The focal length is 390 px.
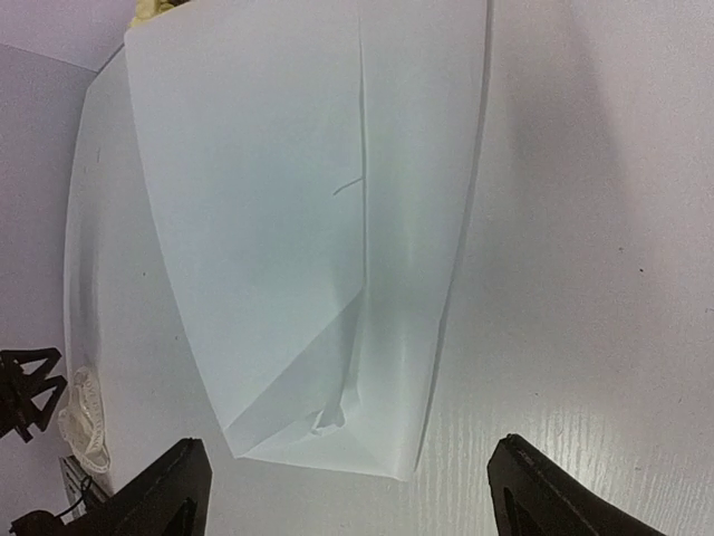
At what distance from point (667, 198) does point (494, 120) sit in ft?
0.300

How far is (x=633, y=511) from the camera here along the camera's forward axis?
0.121m

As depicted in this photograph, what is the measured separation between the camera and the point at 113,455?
1.359ft

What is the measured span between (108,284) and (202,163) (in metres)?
0.300

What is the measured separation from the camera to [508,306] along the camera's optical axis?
0.166 m

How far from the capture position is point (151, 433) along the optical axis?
0.343 metres

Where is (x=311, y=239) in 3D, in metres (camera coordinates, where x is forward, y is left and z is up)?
(0.177, 0.017, 0.013)

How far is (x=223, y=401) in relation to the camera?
23.2 cm

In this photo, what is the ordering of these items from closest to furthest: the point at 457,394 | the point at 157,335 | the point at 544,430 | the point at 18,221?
the point at 544,430 < the point at 457,394 < the point at 157,335 < the point at 18,221

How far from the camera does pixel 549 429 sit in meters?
0.150

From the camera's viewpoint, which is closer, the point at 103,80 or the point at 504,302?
the point at 504,302

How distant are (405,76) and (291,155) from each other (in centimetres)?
7.3

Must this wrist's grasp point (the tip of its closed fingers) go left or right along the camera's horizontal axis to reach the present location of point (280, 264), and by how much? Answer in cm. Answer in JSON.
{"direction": "left", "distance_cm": 3.5}

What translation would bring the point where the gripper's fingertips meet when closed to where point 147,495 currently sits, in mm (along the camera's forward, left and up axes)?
(-30, 45, 4)

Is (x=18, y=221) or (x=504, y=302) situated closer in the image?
(x=504, y=302)

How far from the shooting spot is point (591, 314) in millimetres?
144

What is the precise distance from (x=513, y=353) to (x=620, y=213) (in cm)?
8.0

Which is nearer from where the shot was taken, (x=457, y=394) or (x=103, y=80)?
(x=457, y=394)

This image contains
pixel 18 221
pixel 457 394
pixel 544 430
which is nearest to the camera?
pixel 544 430

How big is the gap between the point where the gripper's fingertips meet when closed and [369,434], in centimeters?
9.1

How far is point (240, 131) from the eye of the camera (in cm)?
19.0

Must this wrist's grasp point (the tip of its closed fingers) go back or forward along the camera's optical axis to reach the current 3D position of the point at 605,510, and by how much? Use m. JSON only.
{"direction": "back", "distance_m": 0.041}

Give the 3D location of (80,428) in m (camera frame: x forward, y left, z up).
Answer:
(0.450, 0.405, -0.241)

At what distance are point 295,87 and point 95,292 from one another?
0.420 metres

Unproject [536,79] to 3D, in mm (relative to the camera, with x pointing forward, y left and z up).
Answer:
(159, -92, 93)

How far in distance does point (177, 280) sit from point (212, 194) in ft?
0.220

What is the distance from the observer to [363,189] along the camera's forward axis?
0.177 m
